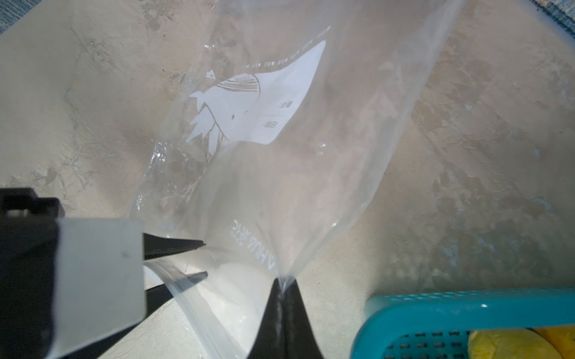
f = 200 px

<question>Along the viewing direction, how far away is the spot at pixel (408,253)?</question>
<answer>20.2 centimetres</answer>
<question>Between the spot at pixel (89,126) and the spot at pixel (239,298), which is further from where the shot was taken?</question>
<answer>the spot at pixel (89,126)</answer>
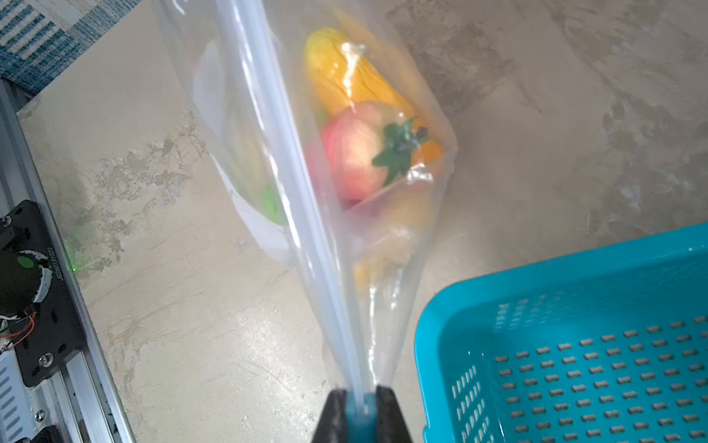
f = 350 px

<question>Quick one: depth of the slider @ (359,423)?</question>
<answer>8.6 centimetres</answer>
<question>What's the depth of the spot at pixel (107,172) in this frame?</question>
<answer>41.6 centimetres</answer>
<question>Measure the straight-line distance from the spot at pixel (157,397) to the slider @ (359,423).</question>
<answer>32.6 centimetres</answer>
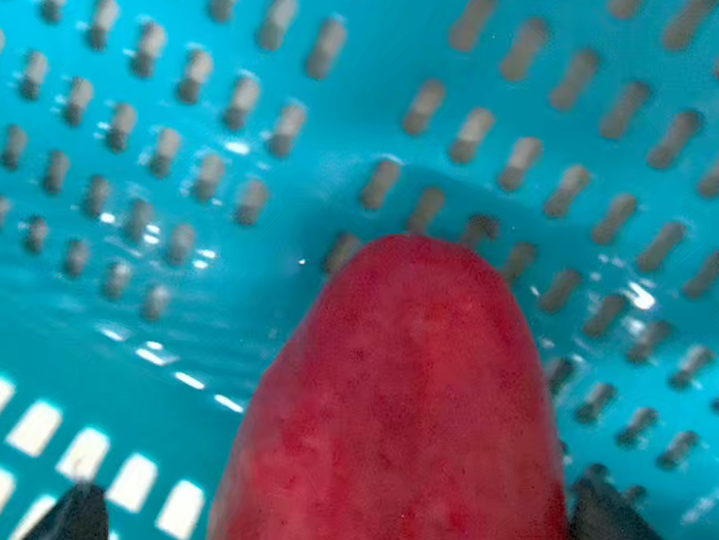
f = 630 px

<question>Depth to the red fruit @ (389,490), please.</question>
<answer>9.7 centimetres</answer>
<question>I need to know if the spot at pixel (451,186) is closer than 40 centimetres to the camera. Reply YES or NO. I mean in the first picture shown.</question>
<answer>YES</answer>
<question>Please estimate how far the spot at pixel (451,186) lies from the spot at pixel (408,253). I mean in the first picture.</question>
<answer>7.9 centimetres</answer>
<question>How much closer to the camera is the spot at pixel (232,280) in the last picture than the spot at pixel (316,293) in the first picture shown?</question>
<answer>6.7 centimetres</answer>
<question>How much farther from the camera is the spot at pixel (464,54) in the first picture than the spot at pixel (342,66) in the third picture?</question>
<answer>11.4 centimetres</answer>
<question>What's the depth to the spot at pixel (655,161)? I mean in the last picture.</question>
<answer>11.1 centimetres</answer>
